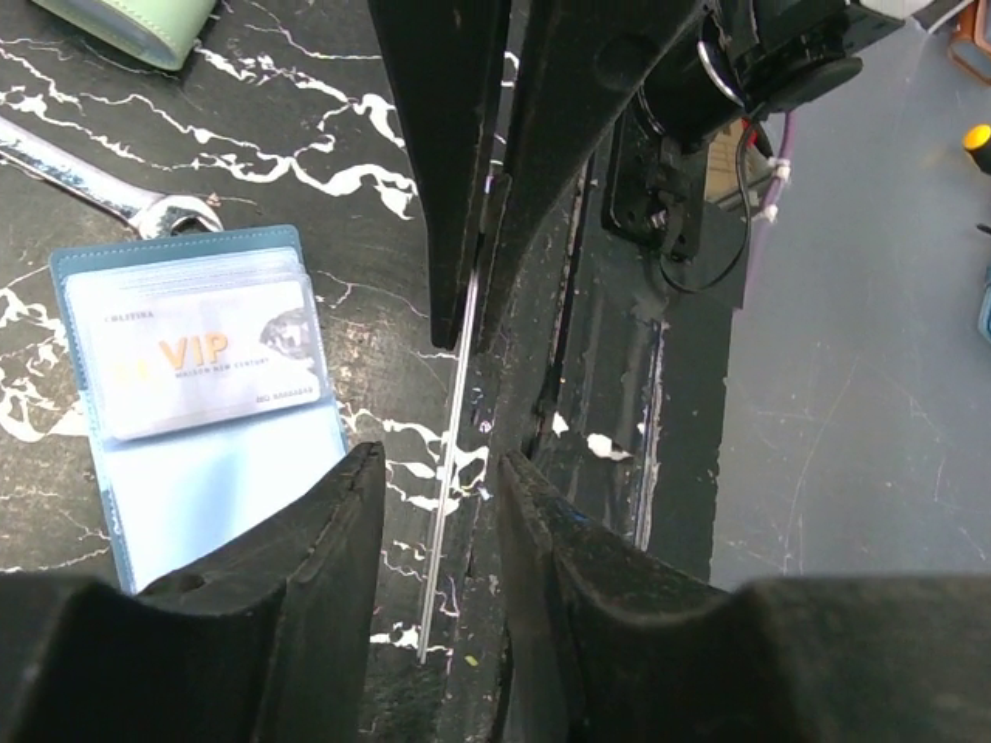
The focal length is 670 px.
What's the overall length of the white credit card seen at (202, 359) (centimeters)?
Somewhere around 9.3 centimeters.
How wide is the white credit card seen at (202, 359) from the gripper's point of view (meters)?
Just about 0.054 meters.
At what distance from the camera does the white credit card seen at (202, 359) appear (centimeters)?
Its depth is about 27.9 centimeters.
